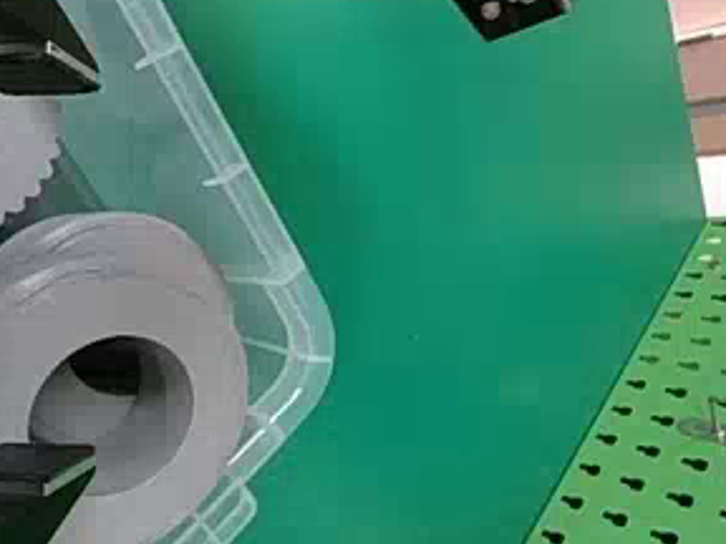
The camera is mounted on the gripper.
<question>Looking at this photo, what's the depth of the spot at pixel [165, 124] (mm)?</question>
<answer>About 204 mm from the camera.</answer>
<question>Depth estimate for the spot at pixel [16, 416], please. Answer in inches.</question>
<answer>5.5 in.</answer>
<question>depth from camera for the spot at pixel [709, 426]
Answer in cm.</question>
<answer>Around 64.7 cm.</answer>
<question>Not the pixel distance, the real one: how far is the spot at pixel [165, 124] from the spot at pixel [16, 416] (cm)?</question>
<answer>Somewhere around 11.5 cm.</answer>
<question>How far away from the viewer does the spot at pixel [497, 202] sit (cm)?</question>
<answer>56.6 cm.</answer>
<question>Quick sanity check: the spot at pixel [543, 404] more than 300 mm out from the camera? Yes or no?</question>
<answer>yes</answer>
